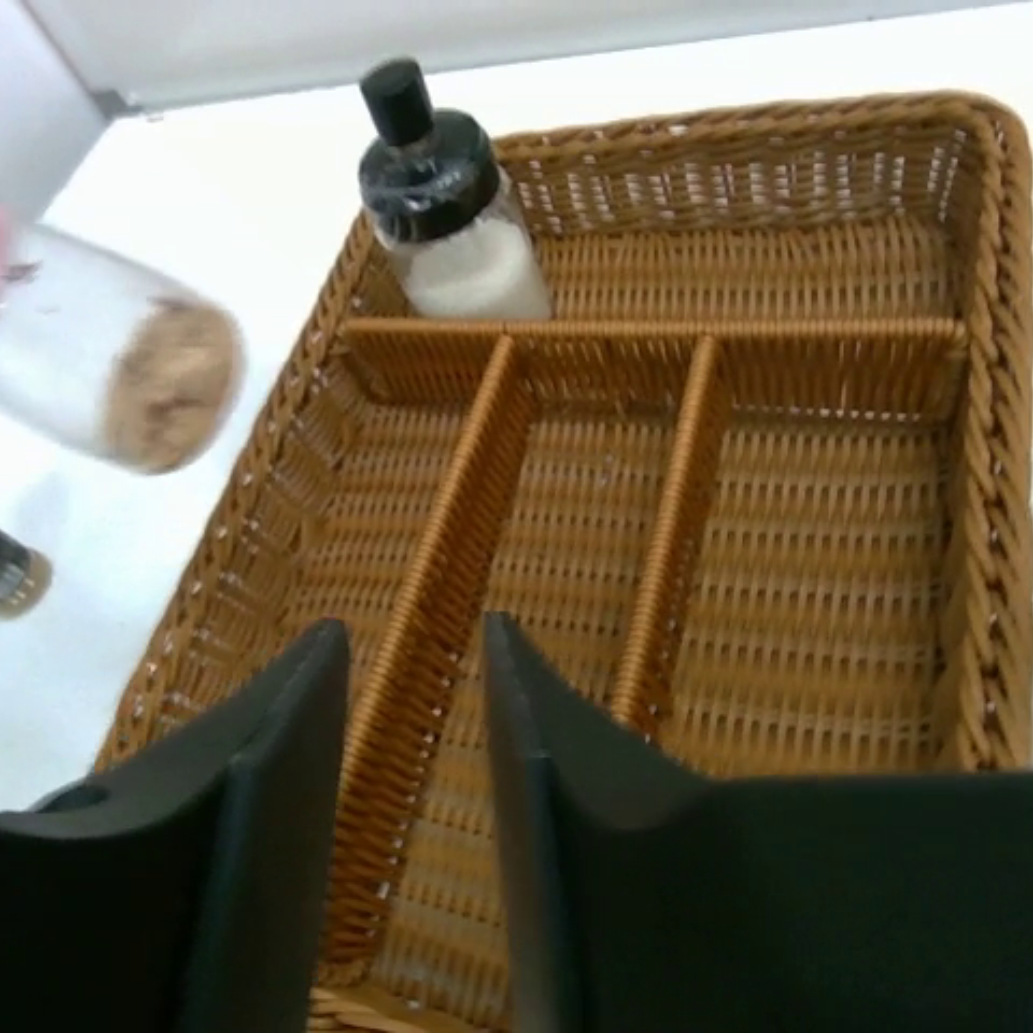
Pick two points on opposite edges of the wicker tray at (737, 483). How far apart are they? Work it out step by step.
Actual size ≈ 29.6 cm
Opposite edges: (185, 570), (1030, 557)
Apparent size = √((1030 - 185)² + (570 - 557)²) = 845 px
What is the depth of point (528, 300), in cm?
39.3
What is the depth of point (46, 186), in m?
0.79
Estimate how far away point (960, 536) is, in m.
0.26
